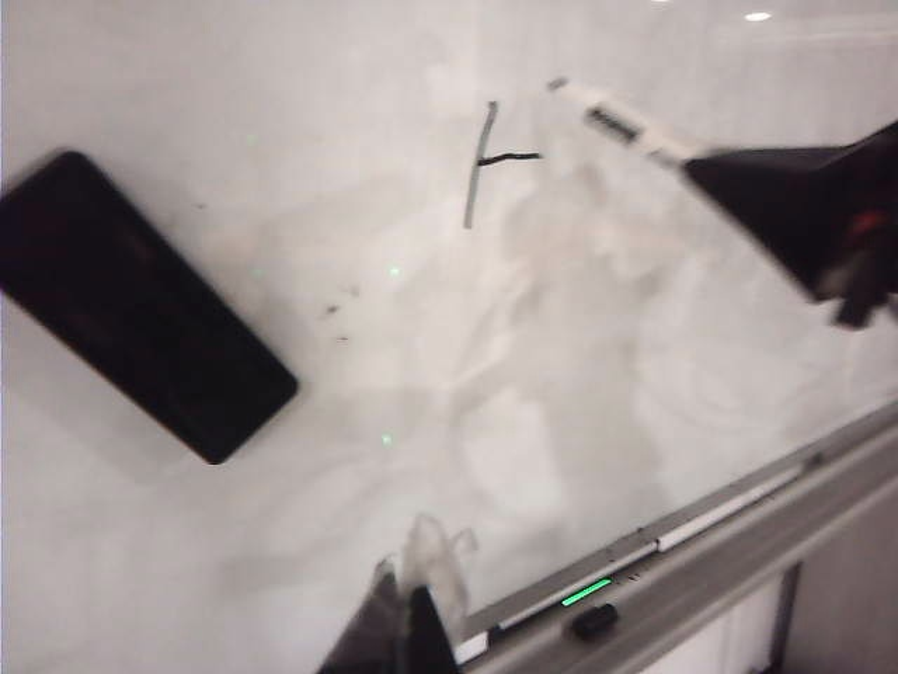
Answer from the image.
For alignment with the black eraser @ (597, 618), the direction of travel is right.
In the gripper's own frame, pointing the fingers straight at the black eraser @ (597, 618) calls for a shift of 10.6 centimetres to the right and 32.6 centimetres down.
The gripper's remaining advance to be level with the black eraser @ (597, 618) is 24.7 centimetres.
